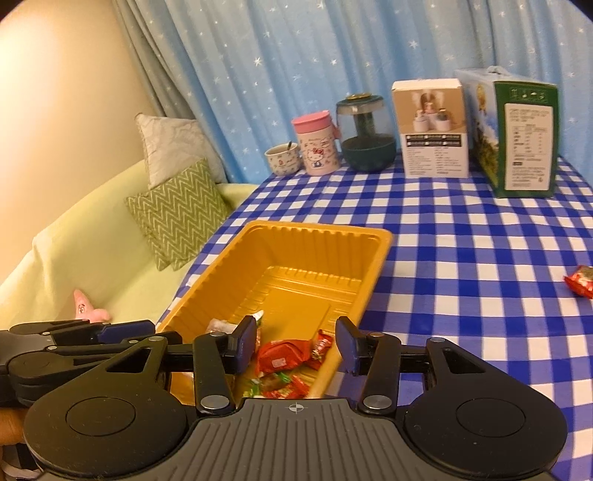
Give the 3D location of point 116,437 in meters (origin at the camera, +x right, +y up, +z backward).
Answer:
(-0.036, -0.037, -0.038)

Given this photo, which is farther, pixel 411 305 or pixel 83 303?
pixel 83 303

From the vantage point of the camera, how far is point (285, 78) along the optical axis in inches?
32.89

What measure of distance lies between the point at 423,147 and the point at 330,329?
1.264ft

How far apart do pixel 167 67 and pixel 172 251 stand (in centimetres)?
95.8

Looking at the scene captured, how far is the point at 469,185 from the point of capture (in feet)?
1.420

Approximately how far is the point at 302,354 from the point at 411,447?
23.5 centimetres

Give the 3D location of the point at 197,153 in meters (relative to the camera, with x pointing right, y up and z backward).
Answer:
(-0.474, 0.494, -1.214)

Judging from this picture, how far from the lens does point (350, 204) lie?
492mm

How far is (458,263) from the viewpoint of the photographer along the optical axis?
1.027 ft

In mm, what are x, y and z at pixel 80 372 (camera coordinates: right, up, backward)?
(-114, -62, -104)

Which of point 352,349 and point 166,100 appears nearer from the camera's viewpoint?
point 352,349

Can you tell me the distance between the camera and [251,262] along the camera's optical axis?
398 mm

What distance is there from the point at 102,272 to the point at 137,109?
3.018ft

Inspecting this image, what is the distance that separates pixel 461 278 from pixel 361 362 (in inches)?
10.70

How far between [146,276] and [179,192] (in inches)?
16.58

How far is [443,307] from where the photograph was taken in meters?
0.277

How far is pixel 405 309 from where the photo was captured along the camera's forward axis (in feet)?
0.965

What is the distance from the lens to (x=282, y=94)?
0.895 m

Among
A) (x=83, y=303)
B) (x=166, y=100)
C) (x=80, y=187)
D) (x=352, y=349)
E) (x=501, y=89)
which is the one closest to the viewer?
(x=352, y=349)

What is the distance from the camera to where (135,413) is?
0.153 ft

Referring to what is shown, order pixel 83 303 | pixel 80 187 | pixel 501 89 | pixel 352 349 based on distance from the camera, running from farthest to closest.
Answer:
pixel 80 187
pixel 83 303
pixel 501 89
pixel 352 349

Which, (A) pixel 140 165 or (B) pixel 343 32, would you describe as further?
(A) pixel 140 165
